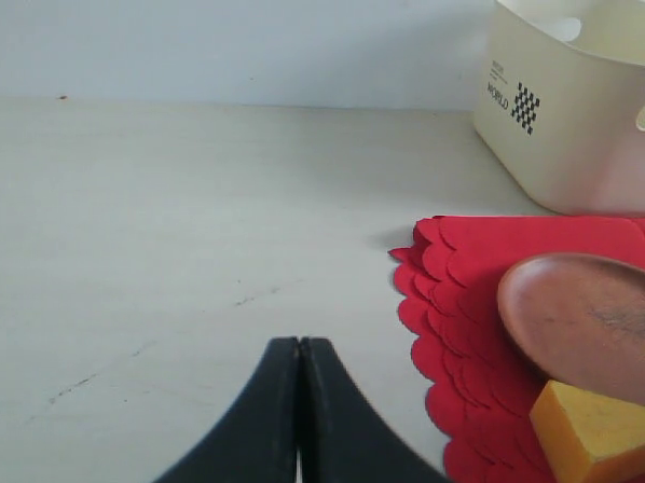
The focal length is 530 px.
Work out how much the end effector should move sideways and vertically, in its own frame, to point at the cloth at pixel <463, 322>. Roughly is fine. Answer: It's 4 in to the right and 4 in down in the gripper's frame.
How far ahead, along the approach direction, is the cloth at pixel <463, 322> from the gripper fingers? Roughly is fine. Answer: Approximately 9 in.
